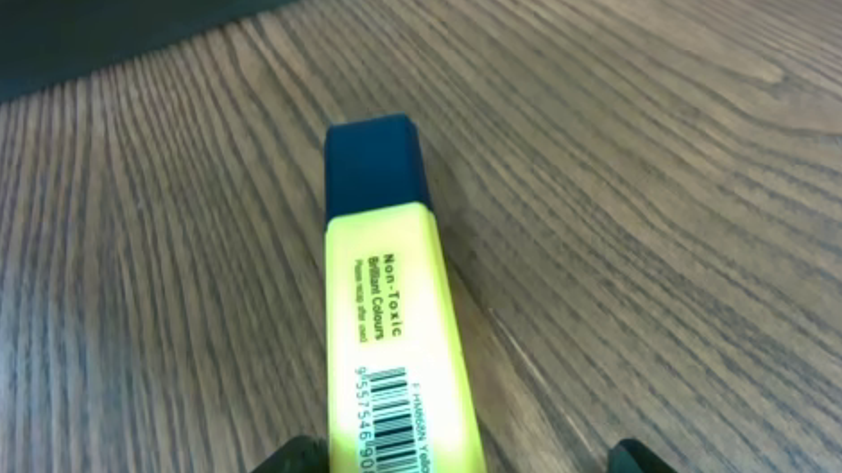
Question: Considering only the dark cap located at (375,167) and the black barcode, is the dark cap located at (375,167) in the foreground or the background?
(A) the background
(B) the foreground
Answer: A

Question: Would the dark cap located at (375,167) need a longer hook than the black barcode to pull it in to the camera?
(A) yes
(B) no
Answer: A

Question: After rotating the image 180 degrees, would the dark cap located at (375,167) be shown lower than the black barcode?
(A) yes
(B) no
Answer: A

